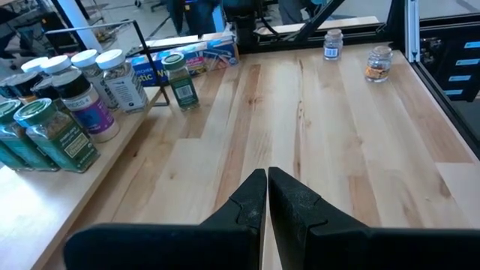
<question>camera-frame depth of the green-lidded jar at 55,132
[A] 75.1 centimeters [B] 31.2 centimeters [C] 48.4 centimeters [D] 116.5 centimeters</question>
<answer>B</answer>
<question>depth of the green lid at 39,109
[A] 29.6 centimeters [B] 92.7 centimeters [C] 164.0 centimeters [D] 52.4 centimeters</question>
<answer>A</answer>
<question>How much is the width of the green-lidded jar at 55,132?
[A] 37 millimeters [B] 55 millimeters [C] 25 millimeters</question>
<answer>B</answer>
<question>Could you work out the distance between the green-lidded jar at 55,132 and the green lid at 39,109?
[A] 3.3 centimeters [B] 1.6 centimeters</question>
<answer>A</answer>
